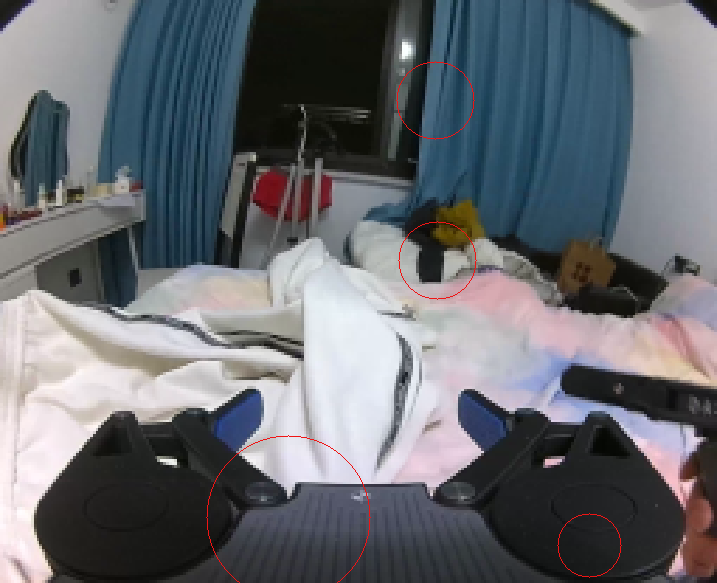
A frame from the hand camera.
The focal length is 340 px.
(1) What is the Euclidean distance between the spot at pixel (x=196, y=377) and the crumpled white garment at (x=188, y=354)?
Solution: The estimated distance from the crumpled white garment at (x=188, y=354) to the spot at pixel (x=196, y=377) is 3.0cm.
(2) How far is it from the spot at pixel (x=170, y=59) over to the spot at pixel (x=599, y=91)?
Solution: The Euclidean distance from the spot at pixel (x=170, y=59) to the spot at pixel (x=599, y=91) measures 264.5cm.
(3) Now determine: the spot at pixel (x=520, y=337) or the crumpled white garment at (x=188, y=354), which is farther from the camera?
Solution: Looking at the spot at pixel (x=520, y=337) and the crumpled white garment at (x=188, y=354), the one further back is the spot at pixel (x=520, y=337).
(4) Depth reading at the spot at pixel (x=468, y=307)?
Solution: Seen from the camera, the spot at pixel (x=468, y=307) lies at a depth of 75.2cm.
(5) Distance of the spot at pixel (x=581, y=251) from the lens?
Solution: The range from the camera to the spot at pixel (x=581, y=251) is 151.2cm.
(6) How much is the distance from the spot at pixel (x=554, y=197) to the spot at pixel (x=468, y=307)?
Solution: A string stretched from the spot at pixel (x=554, y=197) to the spot at pixel (x=468, y=307) would measure 140.8cm.
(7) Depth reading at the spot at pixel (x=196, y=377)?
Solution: The photo places the spot at pixel (x=196, y=377) at a depth of 33.5cm.
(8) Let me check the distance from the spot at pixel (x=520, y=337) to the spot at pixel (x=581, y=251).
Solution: Measured point to point, the spot at pixel (x=520, y=337) and the spot at pixel (x=581, y=251) are 127.9cm apart.
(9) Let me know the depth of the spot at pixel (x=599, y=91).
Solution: The range from the camera to the spot at pixel (x=599, y=91) is 133.8cm.
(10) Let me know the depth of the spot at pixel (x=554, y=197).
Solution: Relative to the camera, the spot at pixel (x=554, y=197) sits at a depth of 164.3cm.
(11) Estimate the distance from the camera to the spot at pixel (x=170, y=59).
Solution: In camera coordinates, the spot at pixel (x=170, y=59) has a depth of 132.9cm.
